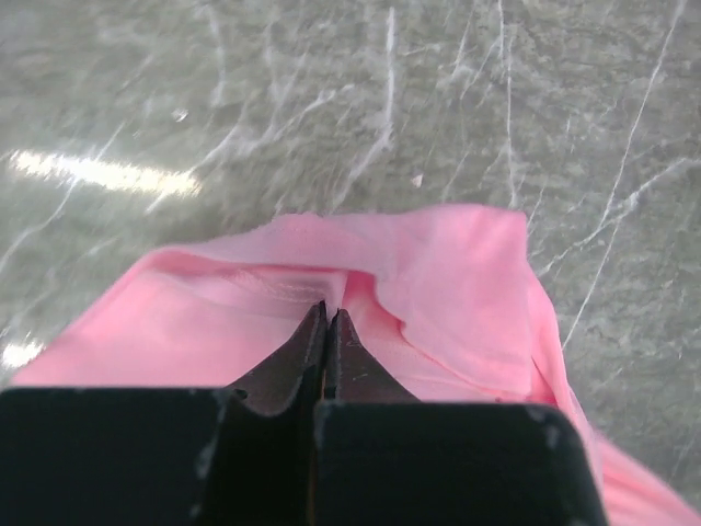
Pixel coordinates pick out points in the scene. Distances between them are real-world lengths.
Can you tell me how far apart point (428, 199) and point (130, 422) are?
1.068 ft

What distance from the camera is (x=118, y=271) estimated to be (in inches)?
10.89

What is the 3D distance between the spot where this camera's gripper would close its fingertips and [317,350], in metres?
0.045

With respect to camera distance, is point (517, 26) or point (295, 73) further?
point (517, 26)

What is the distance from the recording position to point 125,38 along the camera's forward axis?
0.263 m

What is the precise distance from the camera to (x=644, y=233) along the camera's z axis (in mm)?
422

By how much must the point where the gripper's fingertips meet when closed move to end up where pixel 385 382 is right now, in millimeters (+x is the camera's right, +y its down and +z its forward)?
(13, 5, -66)

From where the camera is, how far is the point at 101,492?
29 mm

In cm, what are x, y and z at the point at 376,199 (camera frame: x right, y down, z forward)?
(2.1, -5.0, 32.8)

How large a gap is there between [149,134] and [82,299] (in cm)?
11.4

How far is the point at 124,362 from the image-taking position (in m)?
0.258

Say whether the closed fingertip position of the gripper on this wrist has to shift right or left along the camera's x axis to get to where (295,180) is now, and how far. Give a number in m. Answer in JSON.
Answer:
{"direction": "left", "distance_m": 0.032}

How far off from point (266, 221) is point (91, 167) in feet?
0.373

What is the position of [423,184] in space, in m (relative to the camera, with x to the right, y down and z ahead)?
(0.059, -0.064, 0.339)

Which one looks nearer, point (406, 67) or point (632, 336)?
point (406, 67)

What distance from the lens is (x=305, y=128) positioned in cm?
30.5

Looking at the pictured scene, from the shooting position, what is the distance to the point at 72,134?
26.0 centimetres

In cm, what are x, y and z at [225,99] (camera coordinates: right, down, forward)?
(-8.3, -11.1, 28.5)

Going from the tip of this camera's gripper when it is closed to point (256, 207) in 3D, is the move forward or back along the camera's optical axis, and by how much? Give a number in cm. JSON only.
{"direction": "forward", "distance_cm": 15.1}

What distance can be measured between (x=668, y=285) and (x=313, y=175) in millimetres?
390

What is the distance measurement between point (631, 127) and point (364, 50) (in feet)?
0.893

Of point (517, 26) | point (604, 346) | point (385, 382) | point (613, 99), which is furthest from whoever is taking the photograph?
point (604, 346)

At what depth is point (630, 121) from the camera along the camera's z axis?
40.0 centimetres

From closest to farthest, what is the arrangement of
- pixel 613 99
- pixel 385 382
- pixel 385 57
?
pixel 385 382
pixel 385 57
pixel 613 99

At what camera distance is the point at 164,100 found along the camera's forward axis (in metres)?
0.274

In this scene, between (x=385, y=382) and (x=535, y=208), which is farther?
(x=535, y=208)

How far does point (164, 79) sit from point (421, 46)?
18.7 cm
